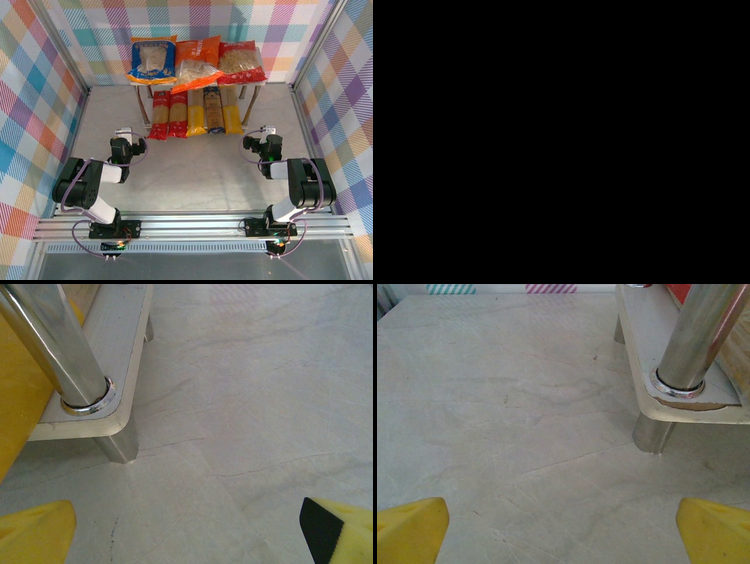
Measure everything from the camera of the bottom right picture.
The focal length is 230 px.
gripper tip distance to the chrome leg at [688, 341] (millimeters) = 99
